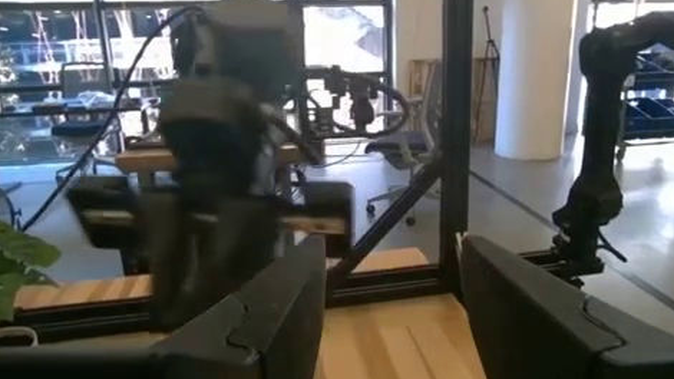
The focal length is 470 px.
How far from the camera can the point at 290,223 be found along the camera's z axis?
29.5 centimetres

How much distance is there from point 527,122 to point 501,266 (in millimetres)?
4673

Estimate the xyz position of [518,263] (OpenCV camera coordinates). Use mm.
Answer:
(35, 14, 88)

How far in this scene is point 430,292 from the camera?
768mm

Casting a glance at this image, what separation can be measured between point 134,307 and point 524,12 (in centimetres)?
432.0

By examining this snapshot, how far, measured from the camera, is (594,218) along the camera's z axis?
2.510 ft

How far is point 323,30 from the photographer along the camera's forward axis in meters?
4.192

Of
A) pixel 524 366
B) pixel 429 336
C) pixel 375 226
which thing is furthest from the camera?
pixel 375 226

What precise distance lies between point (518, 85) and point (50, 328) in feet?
14.335

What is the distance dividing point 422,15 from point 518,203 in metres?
1.902

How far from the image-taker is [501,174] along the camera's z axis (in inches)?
169.23

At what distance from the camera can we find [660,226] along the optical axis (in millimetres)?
3140

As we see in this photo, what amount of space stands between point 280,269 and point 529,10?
4.656m

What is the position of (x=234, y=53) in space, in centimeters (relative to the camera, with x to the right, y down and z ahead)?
(-6.7, -9.0, 30.8)

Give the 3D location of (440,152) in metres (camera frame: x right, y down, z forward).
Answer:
(0.159, -0.056, 0.701)

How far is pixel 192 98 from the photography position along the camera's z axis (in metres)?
0.274

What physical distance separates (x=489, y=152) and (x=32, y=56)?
4.402 meters

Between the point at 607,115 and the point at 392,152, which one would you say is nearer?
the point at 607,115

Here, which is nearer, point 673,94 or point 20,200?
point 20,200

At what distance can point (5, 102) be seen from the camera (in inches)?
155.13

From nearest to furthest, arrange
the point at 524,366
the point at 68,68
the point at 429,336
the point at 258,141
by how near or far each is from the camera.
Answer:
1. the point at 524,366
2. the point at 258,141
3. the point at 429,336
4. the point at 68,68

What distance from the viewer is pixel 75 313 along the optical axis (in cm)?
75.0

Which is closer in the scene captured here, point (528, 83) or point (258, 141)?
point (258, 141)
